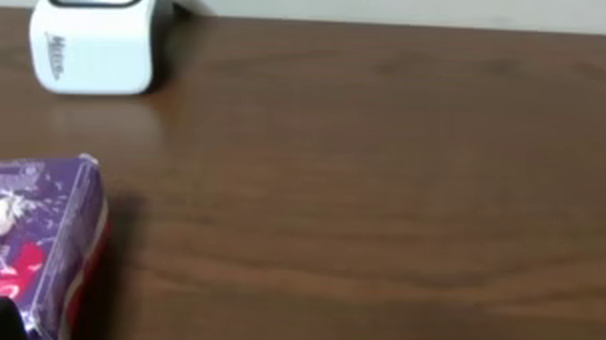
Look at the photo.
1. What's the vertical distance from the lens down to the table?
~9.5 inches
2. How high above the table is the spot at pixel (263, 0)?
~0.7 inches
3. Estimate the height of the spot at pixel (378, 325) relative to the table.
~0.0 inches
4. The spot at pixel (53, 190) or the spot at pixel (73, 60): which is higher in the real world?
the spot at pixel (53, 190)
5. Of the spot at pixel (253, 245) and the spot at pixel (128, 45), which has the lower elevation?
the spot at pixel (253, 245)
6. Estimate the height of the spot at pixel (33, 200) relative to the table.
~2.3 inches
